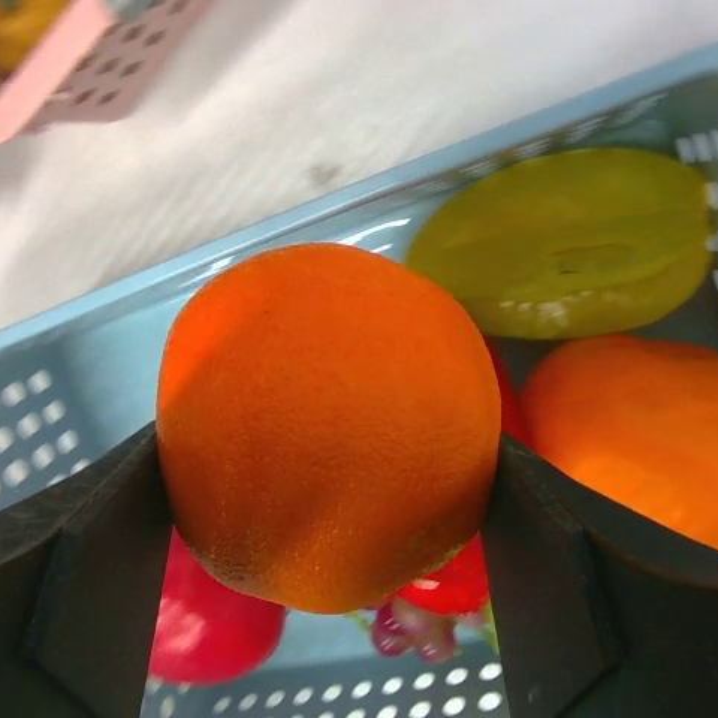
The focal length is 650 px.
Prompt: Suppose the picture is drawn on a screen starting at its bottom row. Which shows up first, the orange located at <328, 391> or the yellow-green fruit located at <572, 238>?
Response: the orange

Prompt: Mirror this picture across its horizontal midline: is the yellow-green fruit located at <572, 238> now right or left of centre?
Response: right

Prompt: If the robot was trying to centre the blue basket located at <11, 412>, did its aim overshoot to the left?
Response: no

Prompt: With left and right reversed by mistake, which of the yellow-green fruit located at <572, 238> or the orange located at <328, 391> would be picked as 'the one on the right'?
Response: the orange

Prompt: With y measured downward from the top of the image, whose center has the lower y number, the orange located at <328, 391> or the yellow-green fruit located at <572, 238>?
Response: the yellow-green fruit

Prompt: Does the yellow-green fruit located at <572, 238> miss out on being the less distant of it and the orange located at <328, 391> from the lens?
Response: yes

